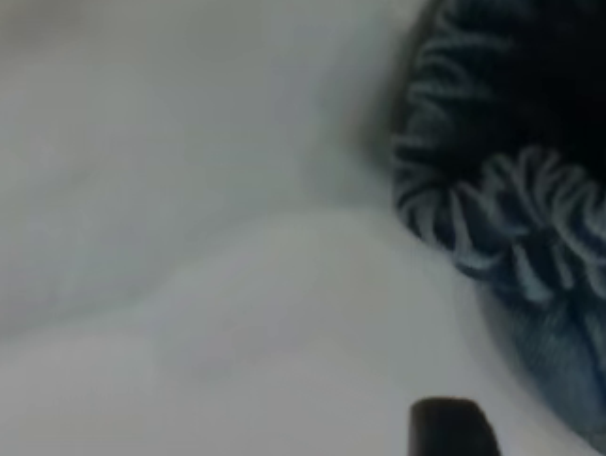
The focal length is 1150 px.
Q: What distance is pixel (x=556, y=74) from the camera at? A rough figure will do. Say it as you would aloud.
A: One hundred fifty-six millimetres.
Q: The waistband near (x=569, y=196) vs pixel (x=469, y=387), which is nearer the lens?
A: The waistband near (x=569, y=196).
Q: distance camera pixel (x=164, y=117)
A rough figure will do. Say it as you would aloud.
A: One hundred forty-three millimetres.
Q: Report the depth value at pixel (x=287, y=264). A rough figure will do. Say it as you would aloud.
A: One hundred seventy millimetres.
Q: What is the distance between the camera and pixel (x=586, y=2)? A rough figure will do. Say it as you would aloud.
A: One hundred fifty-four millimetres.
